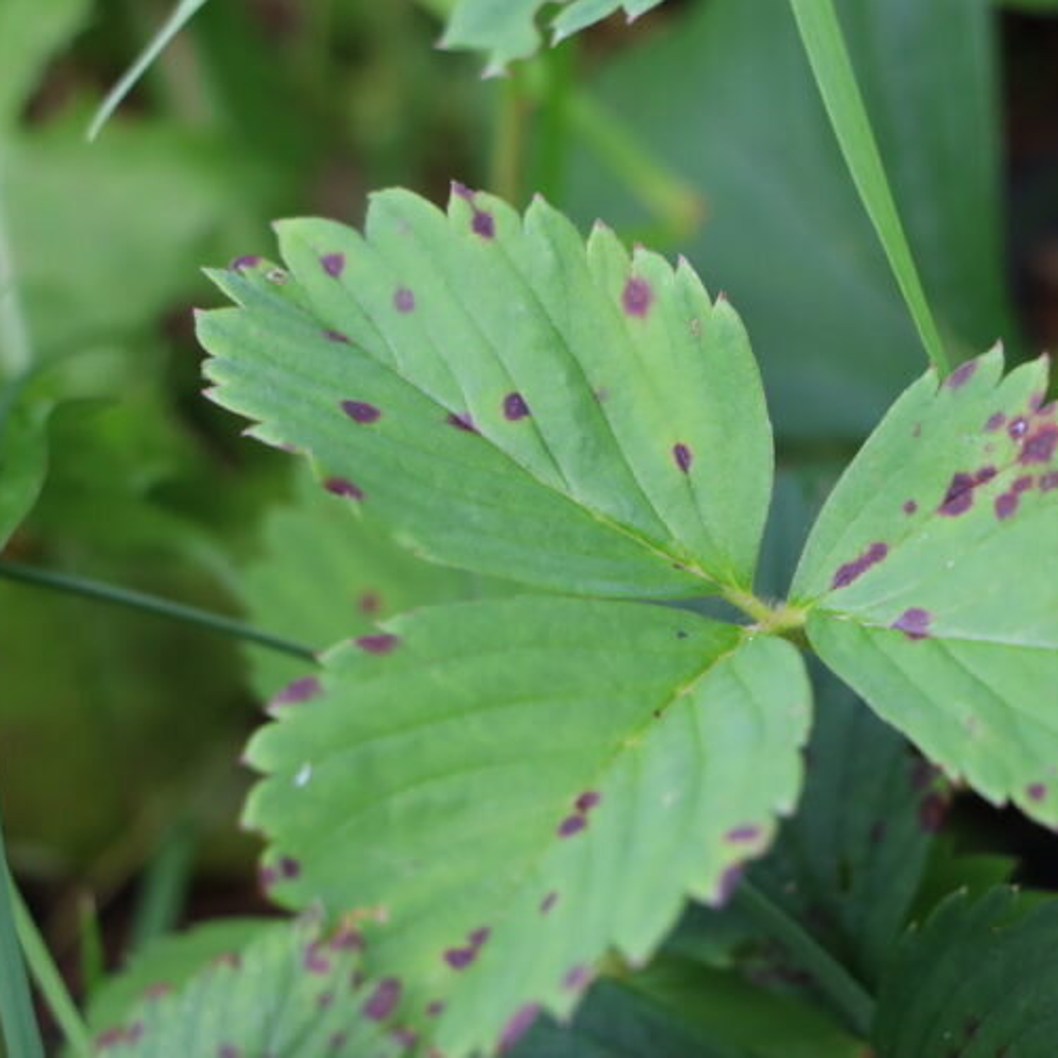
**Measure longest side of the green leaflet at (507,395).
A. 1.7 inches B. 0.3 inches C. 0.6 inches D. 1.0 inches**
A.

**Would the green leaflet at (507,395) make it through a 2 inches-wide passage?
A. Yes B. No**
A.

**The green leaflet at (507,395) — depth?
A. 14.8 inches B. 3.5 inches C. 1.7 inches D. 7.2 inches**
D.

